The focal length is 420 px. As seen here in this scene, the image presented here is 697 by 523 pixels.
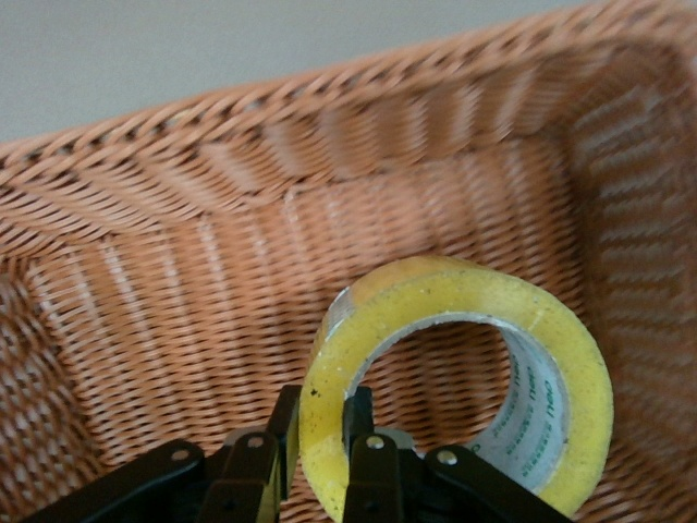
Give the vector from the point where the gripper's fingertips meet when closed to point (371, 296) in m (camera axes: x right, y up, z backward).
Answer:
(0.017, 0.052, 0.025)

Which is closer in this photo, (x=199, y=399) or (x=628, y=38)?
(x=628, y=38)

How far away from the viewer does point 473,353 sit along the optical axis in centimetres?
22.2

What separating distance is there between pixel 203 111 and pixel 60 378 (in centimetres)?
16.6

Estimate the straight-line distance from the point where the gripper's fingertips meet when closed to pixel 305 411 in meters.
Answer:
0.027

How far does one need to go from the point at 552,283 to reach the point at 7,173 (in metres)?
0.241

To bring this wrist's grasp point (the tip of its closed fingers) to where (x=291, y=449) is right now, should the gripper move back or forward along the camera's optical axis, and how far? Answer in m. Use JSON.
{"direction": "back", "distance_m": 0.029}

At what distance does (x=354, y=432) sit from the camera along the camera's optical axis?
0.419 ft

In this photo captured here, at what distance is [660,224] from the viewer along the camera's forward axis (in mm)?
175

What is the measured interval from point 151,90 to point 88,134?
0.064m

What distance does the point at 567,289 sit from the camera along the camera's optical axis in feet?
0.716

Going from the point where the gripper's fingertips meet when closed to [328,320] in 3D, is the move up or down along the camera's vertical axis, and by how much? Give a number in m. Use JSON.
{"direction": "up", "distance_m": 0.041}

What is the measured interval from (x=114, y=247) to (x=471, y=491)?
7.69 inches

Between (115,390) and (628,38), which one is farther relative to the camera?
(115,390)

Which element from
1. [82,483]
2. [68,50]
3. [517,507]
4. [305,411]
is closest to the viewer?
[517,507]

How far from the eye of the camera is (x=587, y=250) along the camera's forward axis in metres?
0.210

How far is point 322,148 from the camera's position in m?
0.179

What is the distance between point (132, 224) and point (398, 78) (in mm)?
143

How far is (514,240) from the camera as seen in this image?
21.4cm

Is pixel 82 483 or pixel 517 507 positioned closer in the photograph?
pixel 517 507

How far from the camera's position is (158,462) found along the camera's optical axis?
0.106 meters

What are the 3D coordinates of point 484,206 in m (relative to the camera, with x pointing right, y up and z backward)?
(0.066, 0.030, -0.210)

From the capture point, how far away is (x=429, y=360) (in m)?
0.223

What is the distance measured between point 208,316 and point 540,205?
178 millimetres

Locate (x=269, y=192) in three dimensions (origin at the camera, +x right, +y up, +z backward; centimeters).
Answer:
(-3.9, 3.5, -20.2)

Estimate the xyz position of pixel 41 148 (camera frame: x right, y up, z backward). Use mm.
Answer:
(-110, 42, -149)

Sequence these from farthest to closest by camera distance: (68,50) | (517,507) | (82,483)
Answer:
(82,483) > (68,50) > (517,507)
